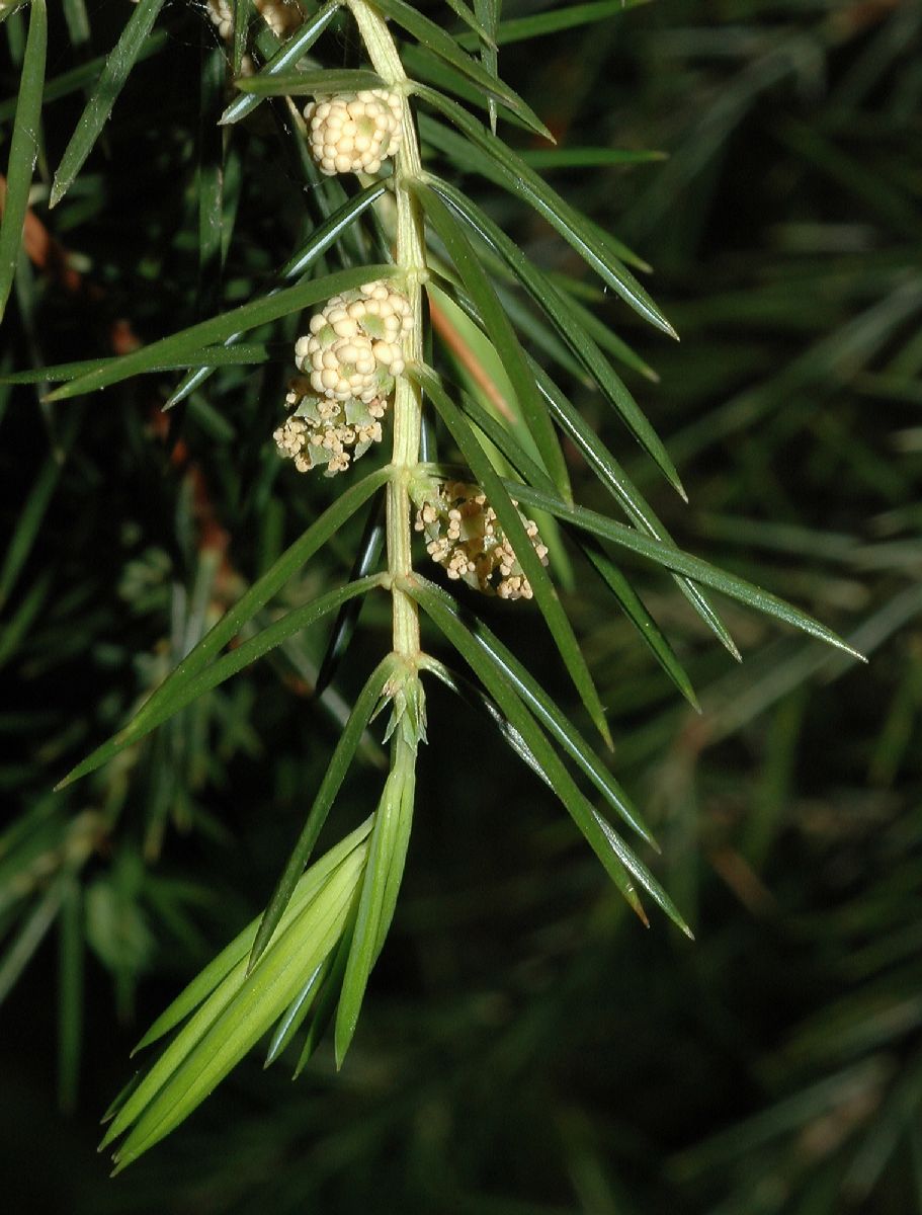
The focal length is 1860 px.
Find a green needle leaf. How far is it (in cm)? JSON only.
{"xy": [517, 542], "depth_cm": 6.8}
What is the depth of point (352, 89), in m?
0.07
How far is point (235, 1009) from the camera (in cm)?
7.3
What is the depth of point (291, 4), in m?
0.08
